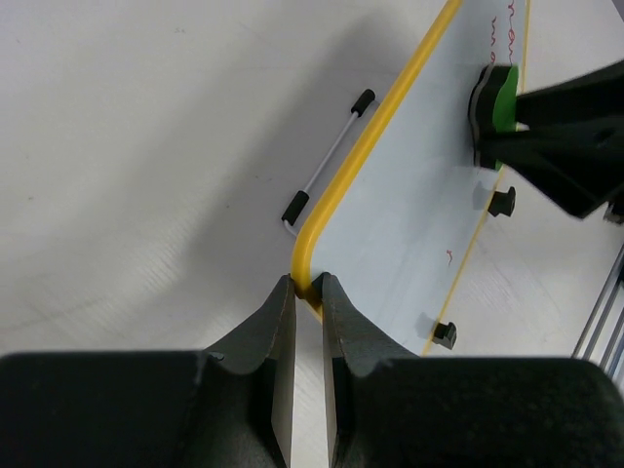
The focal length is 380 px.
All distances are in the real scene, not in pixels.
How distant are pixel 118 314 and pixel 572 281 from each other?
0.456 m

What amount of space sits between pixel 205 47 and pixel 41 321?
205mm

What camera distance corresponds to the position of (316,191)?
0.295 metres

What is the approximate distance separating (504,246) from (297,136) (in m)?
0.238

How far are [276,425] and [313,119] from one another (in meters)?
0.267

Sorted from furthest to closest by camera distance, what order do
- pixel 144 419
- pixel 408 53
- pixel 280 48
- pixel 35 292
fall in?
pixel 408 53 → pixel 280 48 → pixel 35 292 → pixel 144 419

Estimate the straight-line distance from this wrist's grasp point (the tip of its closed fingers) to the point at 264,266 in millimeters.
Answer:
128

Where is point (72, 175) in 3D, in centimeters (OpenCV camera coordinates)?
(-14.4, -3.9, 22.6)

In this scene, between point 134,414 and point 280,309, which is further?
point 280,309

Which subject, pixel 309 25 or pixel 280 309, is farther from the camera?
pixel 309 25

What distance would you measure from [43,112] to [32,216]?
62 mm

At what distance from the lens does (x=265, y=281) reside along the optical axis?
0.272 metres

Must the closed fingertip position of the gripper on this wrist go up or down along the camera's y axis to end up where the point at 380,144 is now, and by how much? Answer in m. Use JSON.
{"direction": "up", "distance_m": 0.057}

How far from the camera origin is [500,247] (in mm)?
380

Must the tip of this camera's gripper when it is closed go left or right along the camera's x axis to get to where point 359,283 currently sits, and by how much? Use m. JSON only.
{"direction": "right", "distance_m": 0.022}

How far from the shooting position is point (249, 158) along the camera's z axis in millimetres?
275

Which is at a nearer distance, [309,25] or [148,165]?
[148,165]

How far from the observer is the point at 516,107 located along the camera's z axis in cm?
25.1

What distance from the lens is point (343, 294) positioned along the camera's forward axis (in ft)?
0.397

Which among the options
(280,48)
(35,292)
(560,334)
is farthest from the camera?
(560,334)

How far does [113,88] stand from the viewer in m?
0.240

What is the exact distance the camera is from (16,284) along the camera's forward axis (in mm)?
210

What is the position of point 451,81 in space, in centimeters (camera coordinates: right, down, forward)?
(7.4, -8.5, 20.4)

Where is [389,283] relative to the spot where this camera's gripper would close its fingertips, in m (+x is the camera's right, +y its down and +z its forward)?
(0.042, 0.006, 0.053)

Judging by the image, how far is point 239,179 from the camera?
27.0cm

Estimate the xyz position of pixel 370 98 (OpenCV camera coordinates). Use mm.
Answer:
(48, -118, 319)

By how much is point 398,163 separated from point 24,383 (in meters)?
0.165
